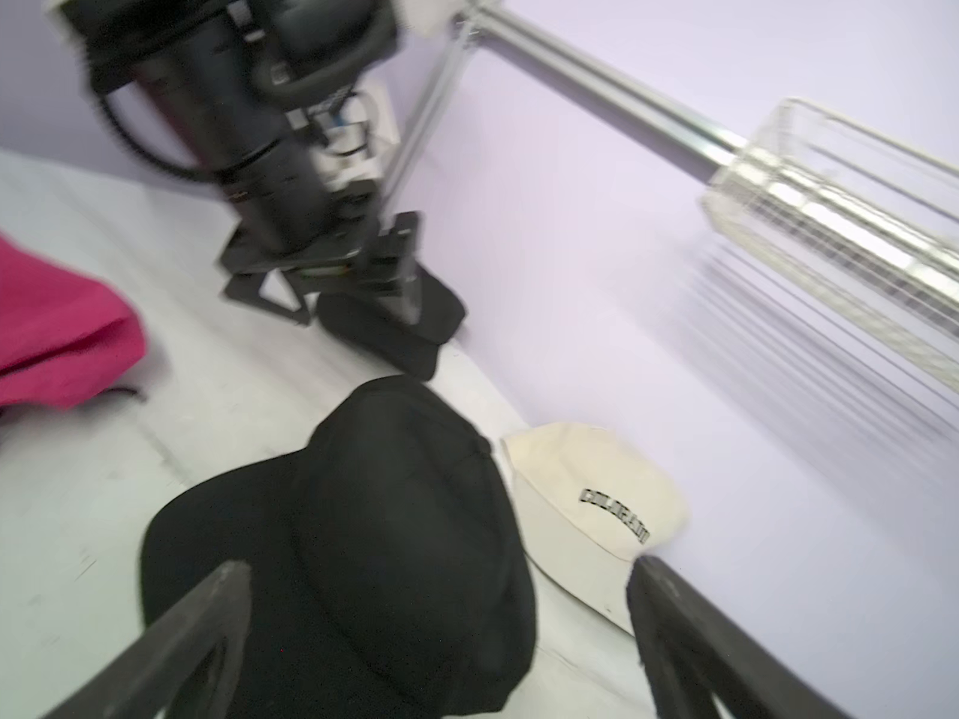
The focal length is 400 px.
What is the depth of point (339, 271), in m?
0.24
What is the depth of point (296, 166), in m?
0.21
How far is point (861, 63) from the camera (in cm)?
38.1
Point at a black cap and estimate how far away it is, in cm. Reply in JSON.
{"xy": [369, 525], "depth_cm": 22.6}
